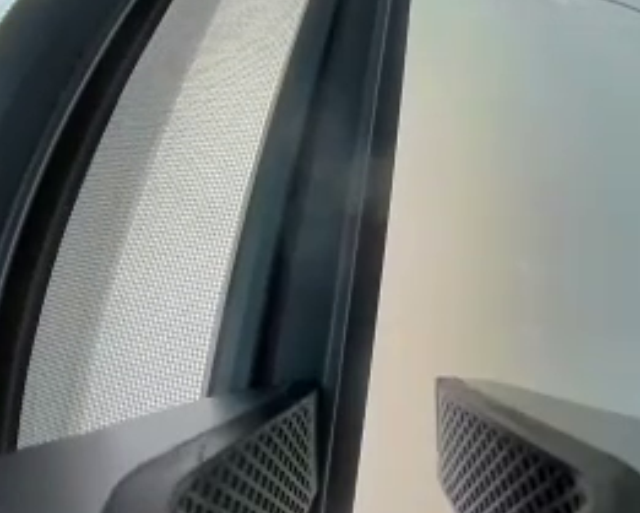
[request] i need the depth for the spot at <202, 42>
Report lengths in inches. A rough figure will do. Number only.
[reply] 9
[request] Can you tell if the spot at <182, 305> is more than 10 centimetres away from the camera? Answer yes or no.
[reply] Yes.
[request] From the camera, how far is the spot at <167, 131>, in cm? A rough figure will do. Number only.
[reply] 22
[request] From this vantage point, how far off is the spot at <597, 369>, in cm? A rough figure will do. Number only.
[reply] 17
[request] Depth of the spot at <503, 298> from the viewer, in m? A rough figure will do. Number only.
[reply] 0.18
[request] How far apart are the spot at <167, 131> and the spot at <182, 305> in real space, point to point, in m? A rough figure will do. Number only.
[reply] 0.11
